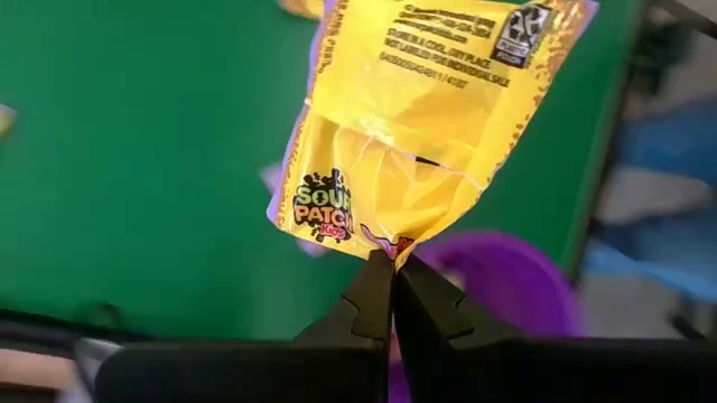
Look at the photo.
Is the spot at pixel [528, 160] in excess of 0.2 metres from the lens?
Yes.
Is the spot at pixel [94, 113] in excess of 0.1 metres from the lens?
Yes.
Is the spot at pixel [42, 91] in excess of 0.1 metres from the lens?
Yes.
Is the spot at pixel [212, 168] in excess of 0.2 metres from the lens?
Yes.
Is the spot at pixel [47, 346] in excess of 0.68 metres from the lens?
No.
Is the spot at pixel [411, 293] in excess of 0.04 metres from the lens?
Yes.
